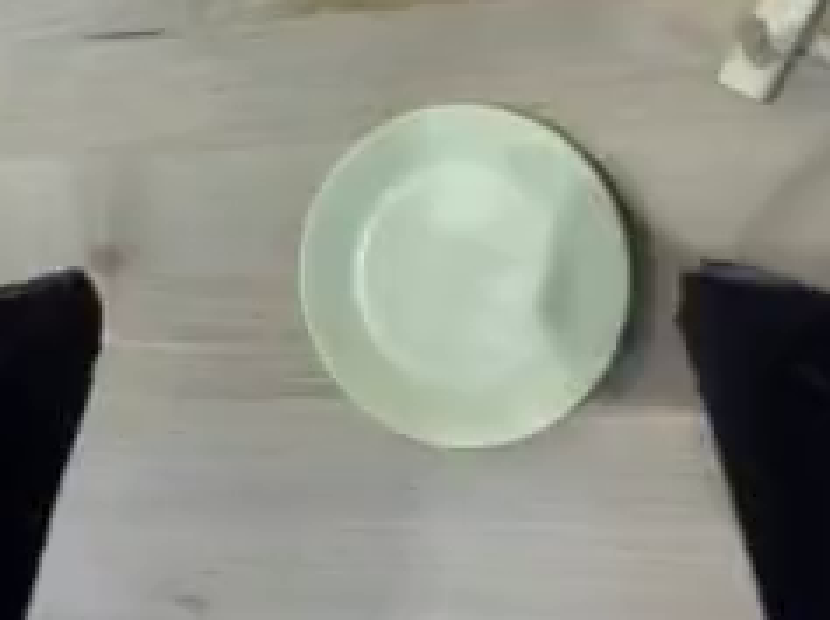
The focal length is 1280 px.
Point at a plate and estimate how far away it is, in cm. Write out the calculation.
Pixel: (460, 229)
Edge pixels: (465, 106), (465, 446)
Apparent span = 446 − 106 = 340 px
Physical span ≈ 11.3 cm
Depth = focal length × physical span ÷ apparent span = 1280 × 11.3 ÷ 340 = 42.5 cm
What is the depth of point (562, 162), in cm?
41.7
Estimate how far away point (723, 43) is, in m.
0.407
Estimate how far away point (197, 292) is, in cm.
47.0
